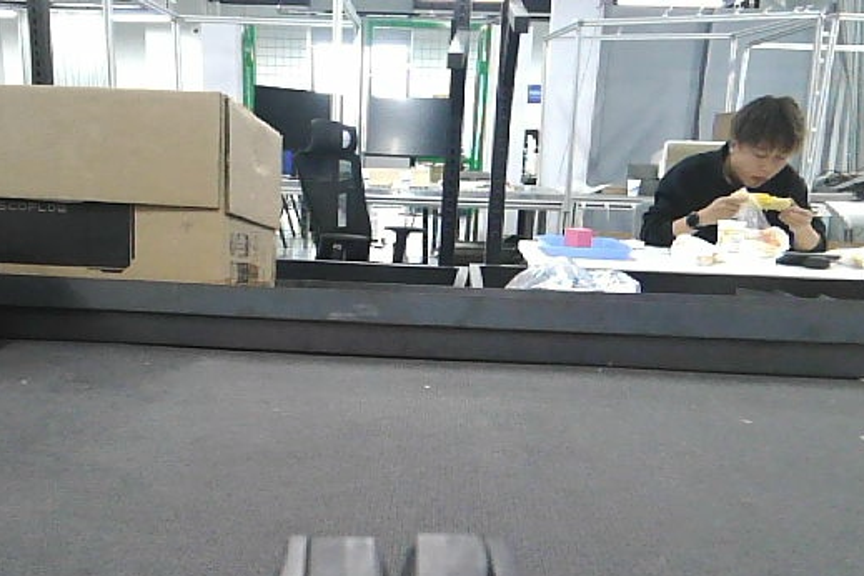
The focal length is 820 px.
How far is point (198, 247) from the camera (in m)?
0.938
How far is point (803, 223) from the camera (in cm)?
220.4
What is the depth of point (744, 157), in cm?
220.8
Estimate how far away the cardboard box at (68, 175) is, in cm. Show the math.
Real size ~ 20.4 cm
Edges: (64, 274), (73, 89)
Size in the image = sqrt((73 - 64)**2 + (274 - 89)**2) = 185 px
Distance from the camera = focal length * real size / size in the image = 820 * 20.4 / 185 = 90.4 cm
